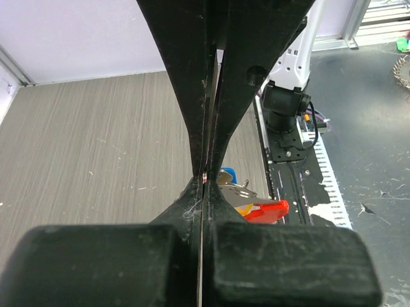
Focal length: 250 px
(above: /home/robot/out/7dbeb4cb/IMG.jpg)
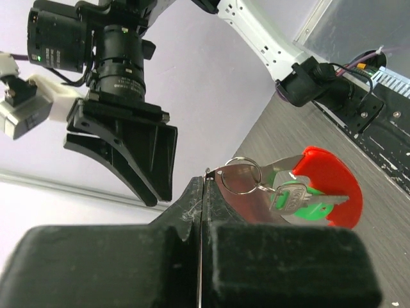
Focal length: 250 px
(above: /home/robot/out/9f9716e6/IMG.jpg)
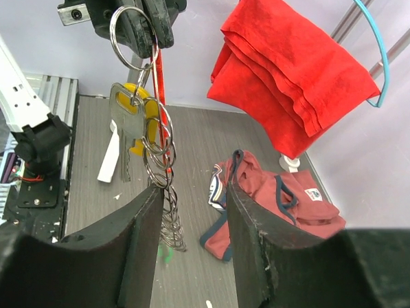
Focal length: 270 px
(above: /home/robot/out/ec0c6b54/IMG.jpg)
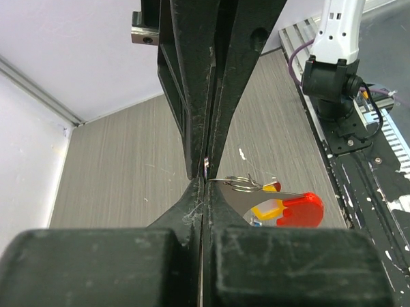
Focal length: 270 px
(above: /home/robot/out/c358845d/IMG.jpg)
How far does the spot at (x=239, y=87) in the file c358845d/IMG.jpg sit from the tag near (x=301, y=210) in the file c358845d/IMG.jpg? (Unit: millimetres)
Around 89 millimetres, point to point.
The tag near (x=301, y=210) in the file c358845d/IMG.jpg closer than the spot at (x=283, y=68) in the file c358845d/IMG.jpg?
Yes.
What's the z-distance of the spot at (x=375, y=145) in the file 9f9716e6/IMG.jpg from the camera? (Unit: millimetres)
Maybe 442 millimetres.
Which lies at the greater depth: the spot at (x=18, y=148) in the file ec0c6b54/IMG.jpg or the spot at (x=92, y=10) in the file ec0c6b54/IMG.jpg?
It would be the spot at (x=18, y=148) in the file ec0c6b54/IMG.jpg.
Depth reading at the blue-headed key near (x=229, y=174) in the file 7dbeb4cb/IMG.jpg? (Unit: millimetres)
I'd say 170 millimetres.
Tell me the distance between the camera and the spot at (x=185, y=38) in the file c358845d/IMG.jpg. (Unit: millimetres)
Roughly 109 millimetres from the viewpoint.
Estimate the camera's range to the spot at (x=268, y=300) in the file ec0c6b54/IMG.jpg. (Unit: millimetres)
69 millimetres, roughly.
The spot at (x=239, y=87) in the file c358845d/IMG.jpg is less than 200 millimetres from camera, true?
Yes.
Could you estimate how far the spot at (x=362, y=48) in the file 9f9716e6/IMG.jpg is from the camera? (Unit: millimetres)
It's 520 millimetres away.
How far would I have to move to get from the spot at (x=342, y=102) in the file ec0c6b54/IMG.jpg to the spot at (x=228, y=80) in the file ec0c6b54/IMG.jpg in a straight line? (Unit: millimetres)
It comes to 260 millimetres.
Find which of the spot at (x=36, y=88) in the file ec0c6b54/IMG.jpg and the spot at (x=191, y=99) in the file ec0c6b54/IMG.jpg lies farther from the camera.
The spot at (x=191, y=99) in the file ec0c6b54/IMG.jpg, I'd say.
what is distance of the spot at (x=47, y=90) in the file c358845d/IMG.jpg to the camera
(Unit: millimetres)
About 816 millimetres.
